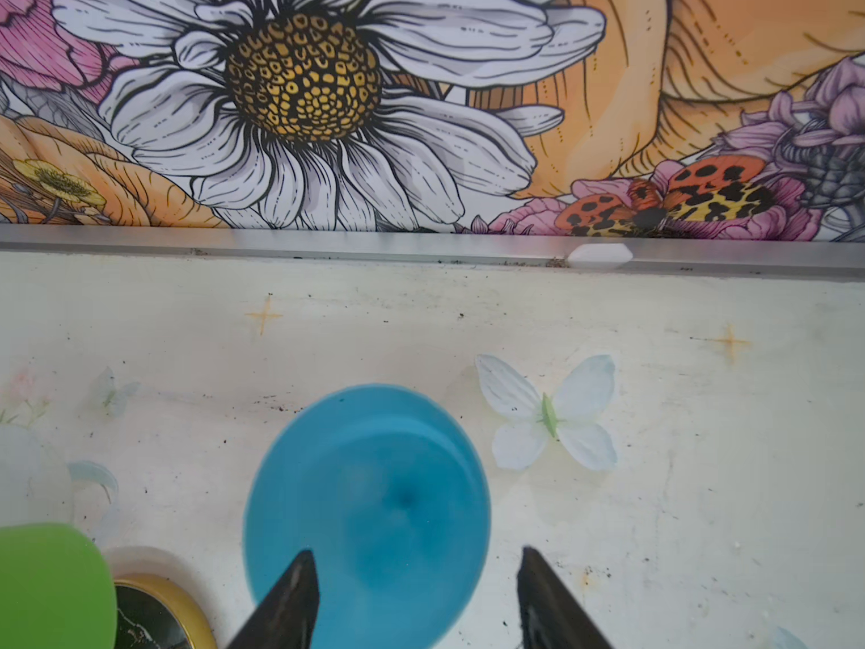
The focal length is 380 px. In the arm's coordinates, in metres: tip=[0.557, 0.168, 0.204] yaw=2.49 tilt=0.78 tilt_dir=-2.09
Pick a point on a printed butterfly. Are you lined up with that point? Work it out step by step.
Printed butterfly: at (709, 192)
Where the gripper would land, going straight down: (446, 512)
Offset right in the image: about 0.203 m
Offset up in the image: about 0.213 m
Image right, in the arm's axes = (cos(yaw), sin(yaw)) = (cos(2.49), sin(2.49)) = (-0.795, 0.606)
Image up, in the arm's axes = (-sin(yaw), cos(yaw)) = (-0.606, -0.795)
Move = offset right * image right + offset up * image up = 0.203 * (-0.795, 0.606) + 0.213 * (-0.606, -0.795) = (-0.290, -0.046) m
Target = tip + move = (0.557, 0.168) + (-0.290, -0.046) = (0.267, 0.122) m
Distance to move = sqrt((-0.290)^2 + (-0.046)^2) = 0.294 m
Lined up (within 0.02 m)? 0.294 >= 0.02, so no
